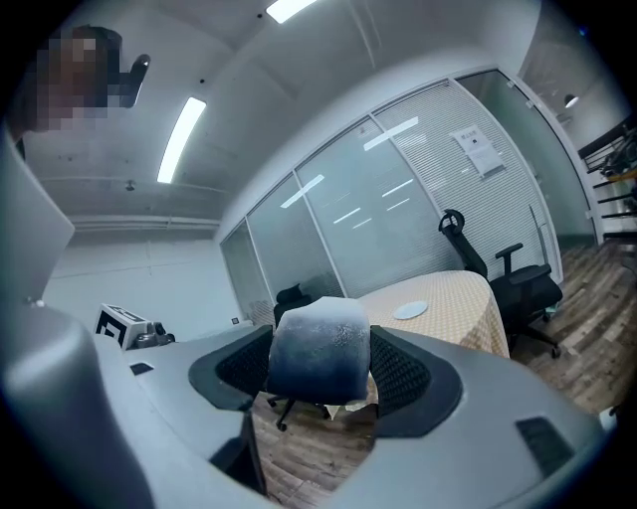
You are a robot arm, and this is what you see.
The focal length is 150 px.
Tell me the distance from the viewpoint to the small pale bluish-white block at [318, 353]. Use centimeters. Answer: approx. 8.1 cm
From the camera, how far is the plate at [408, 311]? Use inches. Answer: approx. 22.4 in
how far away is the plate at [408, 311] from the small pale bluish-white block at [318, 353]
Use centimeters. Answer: approx. 64.7 cm
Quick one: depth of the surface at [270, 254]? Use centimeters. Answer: approx. 199.0 cm
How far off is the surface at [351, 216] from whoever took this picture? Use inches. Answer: approx. 56.1 in
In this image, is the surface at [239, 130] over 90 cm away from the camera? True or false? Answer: true
